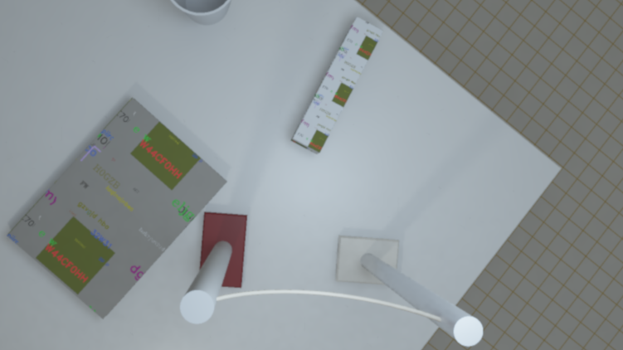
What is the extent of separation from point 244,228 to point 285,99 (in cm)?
18.1

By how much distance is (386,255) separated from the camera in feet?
2.730

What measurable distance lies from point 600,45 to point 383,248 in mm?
1279

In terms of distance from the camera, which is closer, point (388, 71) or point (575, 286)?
point (388, 71)

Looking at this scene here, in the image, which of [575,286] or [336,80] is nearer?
[336,80]

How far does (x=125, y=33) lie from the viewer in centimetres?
81.8

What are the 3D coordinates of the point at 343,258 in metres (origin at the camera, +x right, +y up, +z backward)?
(0.043, -0.111, -0.827)

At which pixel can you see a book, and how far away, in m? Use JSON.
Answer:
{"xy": [117, 208], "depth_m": 0.796}

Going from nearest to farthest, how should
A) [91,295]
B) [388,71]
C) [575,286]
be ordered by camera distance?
[91,295] < [388,71] < [575,286]

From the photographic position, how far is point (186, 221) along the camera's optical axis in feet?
2.637

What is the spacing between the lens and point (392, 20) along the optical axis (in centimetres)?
173.3

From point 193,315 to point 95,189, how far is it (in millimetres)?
407

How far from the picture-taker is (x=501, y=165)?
863mm

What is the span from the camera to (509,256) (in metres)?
1.757

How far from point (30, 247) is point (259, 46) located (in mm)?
396

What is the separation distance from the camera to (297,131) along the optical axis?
0.794m

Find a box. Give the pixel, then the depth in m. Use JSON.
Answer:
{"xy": [337, 85], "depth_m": 0.799}

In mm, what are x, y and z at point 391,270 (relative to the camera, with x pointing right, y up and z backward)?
(86, -103, -671)

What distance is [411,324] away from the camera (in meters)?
0.850
